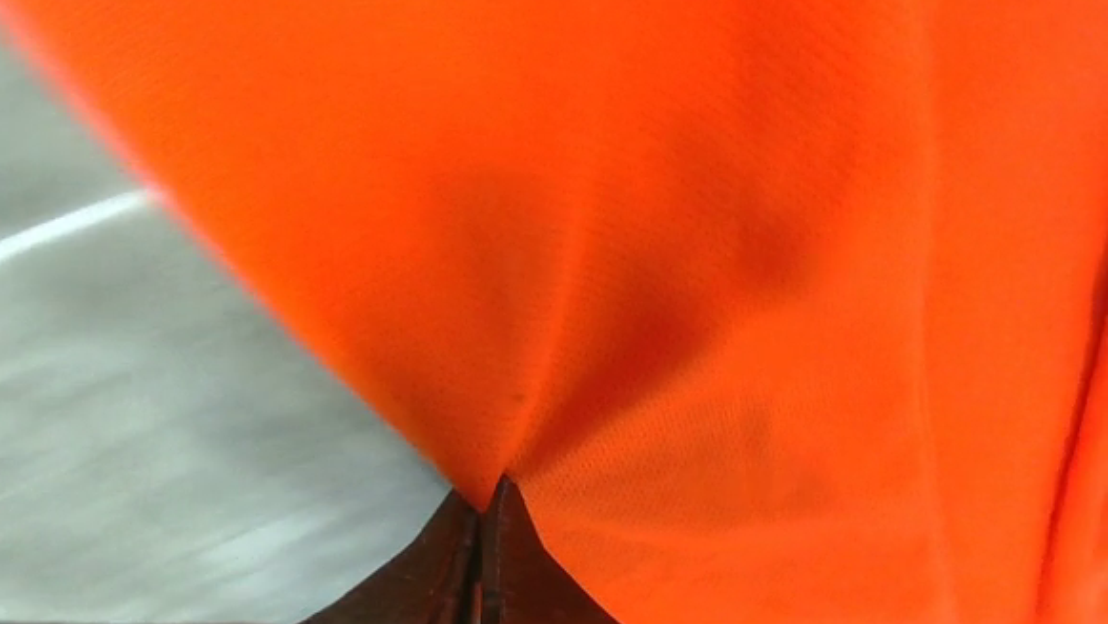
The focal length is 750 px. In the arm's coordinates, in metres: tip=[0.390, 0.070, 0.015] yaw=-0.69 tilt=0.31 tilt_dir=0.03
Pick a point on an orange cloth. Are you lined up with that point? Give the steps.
Orange cloth: pixel (708, 243)
Where the gripper would land: (484, 491)
Error right in the image ~ 0.039 m
Error up in the image ~ 0.052 m
Image right, in the arm's axes = (cos(yaw), sin(yaw)) = (cos(-0.69), sin(-0.69)) = (0.771, -0.637)
Image up, in the arm's axes = (-sin(yaw), cos(yaw)) = (0.637, 0.771)
Move = error right * image right + error up * image up = 0.039 * (0.771, -0.637) + 0.052 * (0.637, 0.771) = (0.063, 0.015) m
Goal = tip + move = (0.390, 0.070) + (0.063, 0.015) = (0.453, 0.085) m
Length of the move = sqrt(0.063**2 + 0.015**2) = 0.065 m
Lined up (within 0.02 m)? 0.065 >= 0.02, so no
